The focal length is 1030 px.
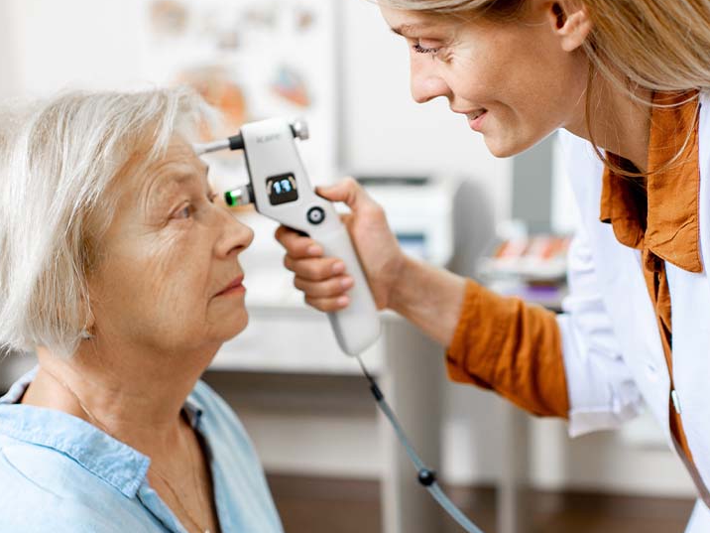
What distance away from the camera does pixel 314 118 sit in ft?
8.95

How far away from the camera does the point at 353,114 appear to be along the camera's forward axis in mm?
2770

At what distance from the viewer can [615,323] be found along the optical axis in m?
1.23

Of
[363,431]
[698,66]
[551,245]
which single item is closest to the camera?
[698,66]

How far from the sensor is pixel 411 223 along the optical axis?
2.49 metres

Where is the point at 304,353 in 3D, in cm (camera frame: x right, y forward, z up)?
(-12, 239, -20)

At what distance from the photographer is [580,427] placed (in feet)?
4.52

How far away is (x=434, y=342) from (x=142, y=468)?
1.60 metres

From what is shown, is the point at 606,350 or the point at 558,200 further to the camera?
the point at 558,200

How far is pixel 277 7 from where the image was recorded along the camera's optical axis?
2.71 m

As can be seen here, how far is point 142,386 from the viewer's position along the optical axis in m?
1.16

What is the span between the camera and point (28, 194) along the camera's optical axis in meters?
1.05

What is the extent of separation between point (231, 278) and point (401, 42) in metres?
1.65

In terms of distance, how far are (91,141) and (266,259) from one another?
156 centimetres

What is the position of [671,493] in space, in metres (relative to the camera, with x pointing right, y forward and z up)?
(0.86, 2.76, -0.62)

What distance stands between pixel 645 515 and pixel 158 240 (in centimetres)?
206

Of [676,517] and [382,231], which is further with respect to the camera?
[676,517]

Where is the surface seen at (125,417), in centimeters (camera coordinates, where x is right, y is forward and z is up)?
(-25, 115, -17)

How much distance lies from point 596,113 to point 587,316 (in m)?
0.41

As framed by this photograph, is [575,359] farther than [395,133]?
No

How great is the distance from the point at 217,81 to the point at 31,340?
1797mm

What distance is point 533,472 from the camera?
9.43ft

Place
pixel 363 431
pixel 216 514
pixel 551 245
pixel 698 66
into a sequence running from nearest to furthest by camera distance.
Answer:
pixel 698 66, pixel 216 514, pixel 551 245, pixel 363 431
